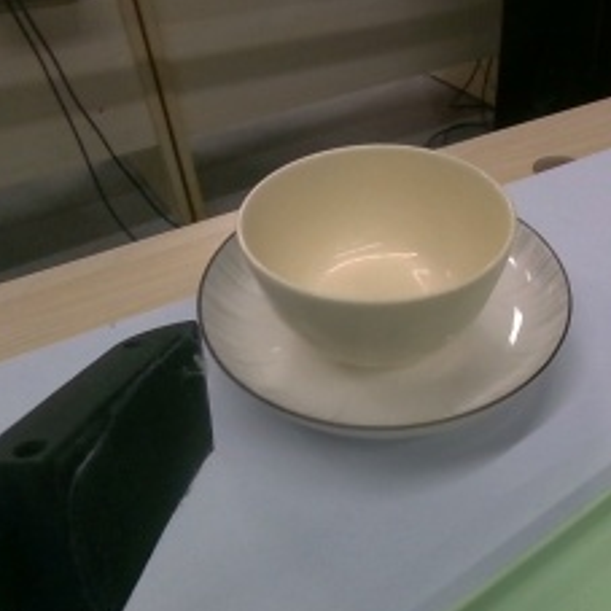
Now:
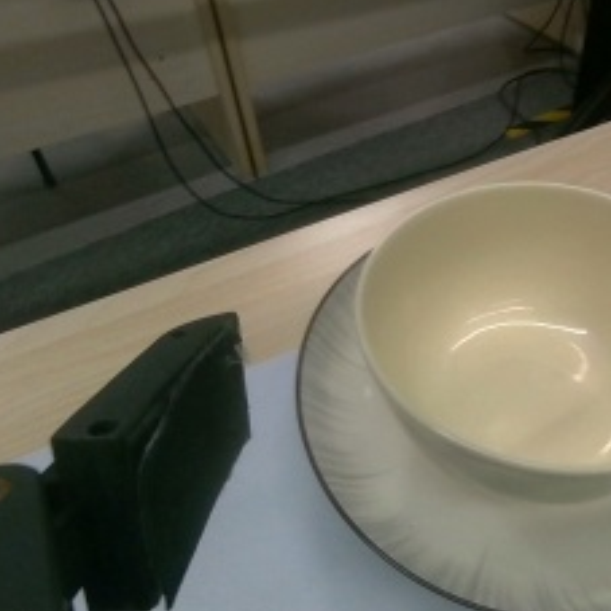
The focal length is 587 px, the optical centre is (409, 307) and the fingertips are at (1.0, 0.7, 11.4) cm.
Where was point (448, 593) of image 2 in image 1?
[318, 419]
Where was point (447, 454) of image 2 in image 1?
[314, 313]
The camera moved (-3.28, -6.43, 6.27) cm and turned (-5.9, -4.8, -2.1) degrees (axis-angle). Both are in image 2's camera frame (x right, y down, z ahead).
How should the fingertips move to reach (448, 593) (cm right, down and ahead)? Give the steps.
Match in image 1: (318, 419)
Lens distortion: small
Without the rotation = (318, 419) rotated by (5.9, 4.8, 2.1) degrees = (366, 354)
Parallax in y = 354 - 593 = -239 px
Pixels from centre = 354 - 307 = 47 px
Depth = (focal length * move down - pixels from centre * move ahead) / parallax = (587 * (-6.43) - 47 * 6.27) / (-239) = (-3774.41 - 294.69) / (-239) = -4069.1 / (-239) = 17.0 cm
Right of the camera = (x - centre x) * depth / focal length = (448 - 409) * 17.0 / 587 = 1.1 cm
Down from the camera = (y - centre y) * depth / focal length = (593 - 307) * 17.0 / 587 = 8.3 cm
From the fingertips = (right, down, depth) - fingertips = (1.1, 8.3, 17.0) - (1.0, 0.7, 11.4) = (0.1, 7.6, 5.6) cm
If I closed now, would that point be between the fingertips? no
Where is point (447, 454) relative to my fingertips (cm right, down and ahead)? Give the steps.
Match in image 1: (314, 313)
Lens distortion: small
Without the rotation = (314, 313) rotated by (5.9, 4.8, 2.1) degrees = (365, 250)
Parallax in y = 250 - 454 = -204 px
Pixels from centre = 250 - 307 = -57 px
Depth = (focal length * move down - pixels from centre * move ahead) / parallax = (587 * (-6.43) - (-57) * 6.27) / (-204) = (-3774.41 - (-357.39)) / (-204) = -3417.02 / (-204) = 16.8 cm
Right of the camera = (x - centre x) * depth / focal length = (447 - 409) * 16.8 / 587 = 1.1 cm
Down from the camera = (y - centre y) * depth / focal length = (454 - 307) * 16.8 / 587 = 4.2 cm
From the fingertips = (right, down, depth) - fingertips = (1.1, 4.2, 16.8) - (1.0, 0.7, 11.4) = (0.1, 3.5, 5.4) cm
If I closed now, would that point be between the fingertips? no
